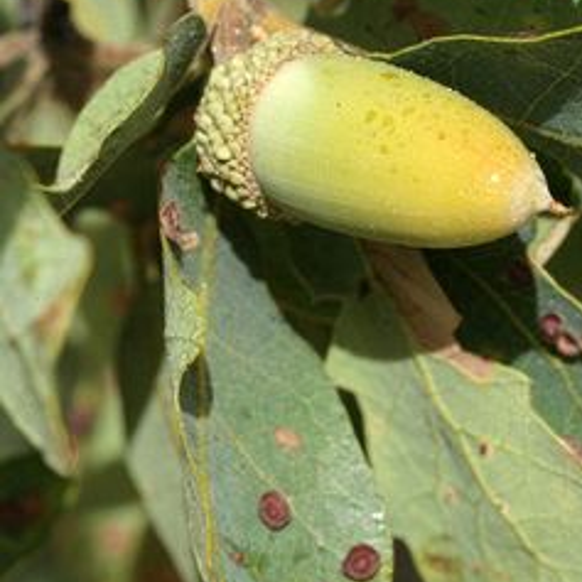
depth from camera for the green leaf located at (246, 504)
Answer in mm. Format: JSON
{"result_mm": 225}
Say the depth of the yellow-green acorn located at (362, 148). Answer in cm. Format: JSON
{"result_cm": 21.6}
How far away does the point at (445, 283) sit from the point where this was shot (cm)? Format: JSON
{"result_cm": 24.2}
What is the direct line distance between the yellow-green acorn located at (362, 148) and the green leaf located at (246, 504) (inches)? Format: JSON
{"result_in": 1.2}
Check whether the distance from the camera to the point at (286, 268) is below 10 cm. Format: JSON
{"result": false}
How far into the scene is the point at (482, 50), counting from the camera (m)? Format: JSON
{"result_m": 0.219}
